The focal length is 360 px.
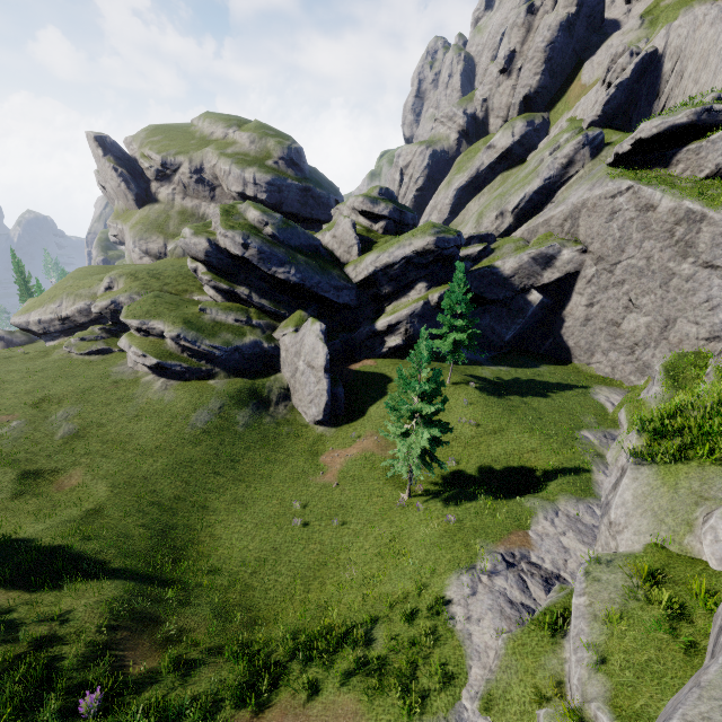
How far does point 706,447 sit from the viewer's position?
11.8m

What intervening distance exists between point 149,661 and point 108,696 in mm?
1670

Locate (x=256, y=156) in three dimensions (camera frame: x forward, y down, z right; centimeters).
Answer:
(5700, -3233, -1648)

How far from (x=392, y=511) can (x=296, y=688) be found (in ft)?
34.8

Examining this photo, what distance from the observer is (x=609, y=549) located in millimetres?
12422

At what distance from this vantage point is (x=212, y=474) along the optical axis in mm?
26016

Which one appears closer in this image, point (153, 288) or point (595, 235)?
point (595, 235)

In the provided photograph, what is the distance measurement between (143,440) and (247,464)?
7.97 metres

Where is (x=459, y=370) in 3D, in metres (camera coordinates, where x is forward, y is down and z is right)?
(36.25, 0.96, 9.91)

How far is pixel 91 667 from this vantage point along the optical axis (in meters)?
13.0

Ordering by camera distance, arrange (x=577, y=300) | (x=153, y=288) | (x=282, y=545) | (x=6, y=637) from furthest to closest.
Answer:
1. (x=153, y=288)
2. (x=577, y=300)
3. (x=282, y=545)
4. (x=6, y=637)

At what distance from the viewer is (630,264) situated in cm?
3253

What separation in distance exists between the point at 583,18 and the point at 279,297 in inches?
2886

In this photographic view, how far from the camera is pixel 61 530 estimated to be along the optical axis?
19.5 meters

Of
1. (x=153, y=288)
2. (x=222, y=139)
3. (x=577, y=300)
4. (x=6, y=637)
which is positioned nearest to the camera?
(x=6, y=637)

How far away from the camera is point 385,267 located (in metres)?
35.8

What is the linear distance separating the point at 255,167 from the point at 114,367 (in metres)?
36.1

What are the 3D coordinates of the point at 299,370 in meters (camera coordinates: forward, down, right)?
(33.44, 0.89, -5.69)

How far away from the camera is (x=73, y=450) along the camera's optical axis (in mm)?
25531

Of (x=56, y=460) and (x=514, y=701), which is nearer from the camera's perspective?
(x=514, y=701)

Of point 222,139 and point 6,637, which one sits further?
point 222,139

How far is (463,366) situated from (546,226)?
18943mm

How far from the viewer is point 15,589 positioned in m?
16.0
